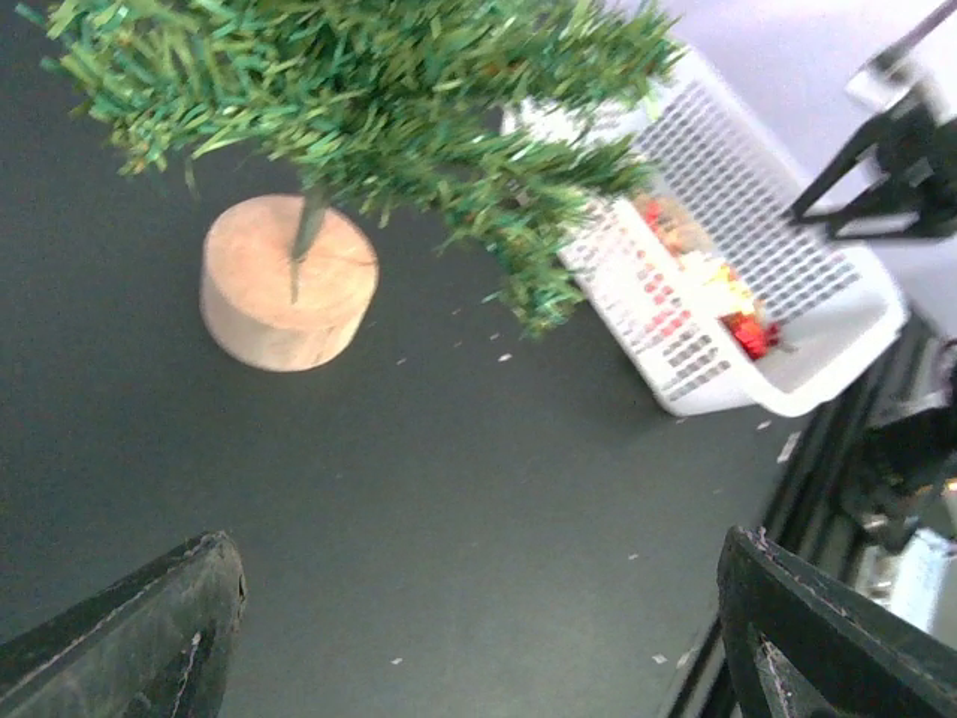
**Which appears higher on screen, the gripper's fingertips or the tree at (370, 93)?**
the tree at (370, 93)

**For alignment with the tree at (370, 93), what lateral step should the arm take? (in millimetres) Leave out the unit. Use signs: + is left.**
+45

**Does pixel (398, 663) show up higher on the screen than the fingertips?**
no

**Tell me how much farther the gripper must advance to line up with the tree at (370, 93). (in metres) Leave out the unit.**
0.170

